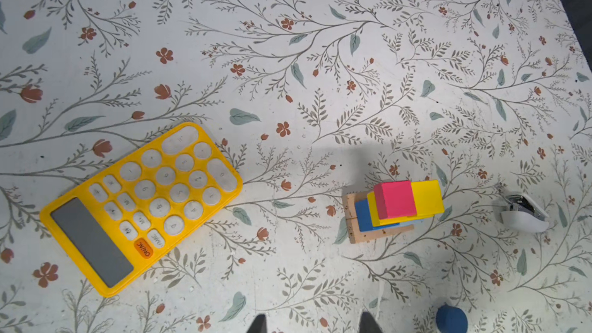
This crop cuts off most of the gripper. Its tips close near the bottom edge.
Operator: Relative to the gripper, how far over to the left or right is the tower? Reply in plain English.
Robot: Looks like 5.7 cm right.
Operator: left shift needed to align gripper with the calculator? True or false?
Robot: True
Operator: remaining fingertip advance to the tower? Reply in plain English.
Robot: Around 15.3 cm forward.
Operator: How far is the calculator in front of your fingers, counting only the gripper's forward direction? Reply in plain English.
Robot: Approximately 13.5 cm.
